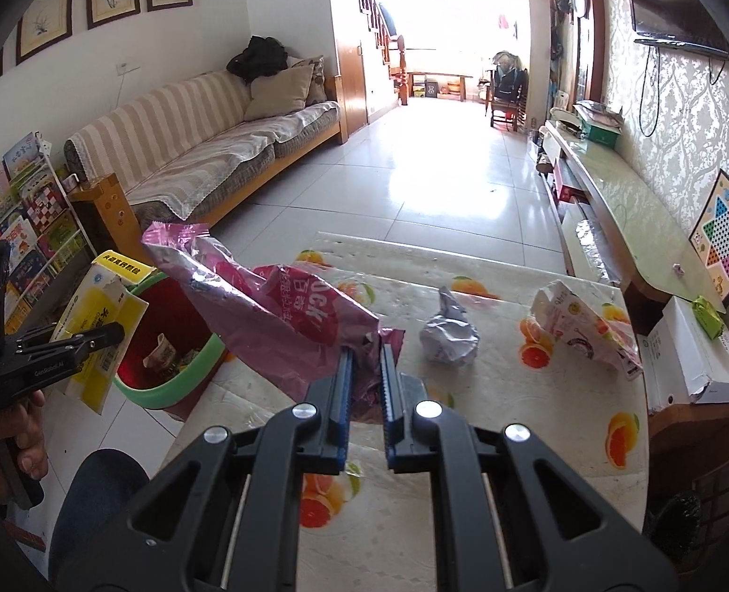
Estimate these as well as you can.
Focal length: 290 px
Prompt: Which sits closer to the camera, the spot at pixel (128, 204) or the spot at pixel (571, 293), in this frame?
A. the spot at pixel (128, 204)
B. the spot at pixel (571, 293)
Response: B

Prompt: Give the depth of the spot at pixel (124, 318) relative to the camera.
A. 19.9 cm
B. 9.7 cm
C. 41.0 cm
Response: A

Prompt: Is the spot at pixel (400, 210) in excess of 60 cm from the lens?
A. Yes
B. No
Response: A

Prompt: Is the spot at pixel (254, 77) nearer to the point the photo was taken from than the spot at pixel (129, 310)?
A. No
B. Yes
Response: A

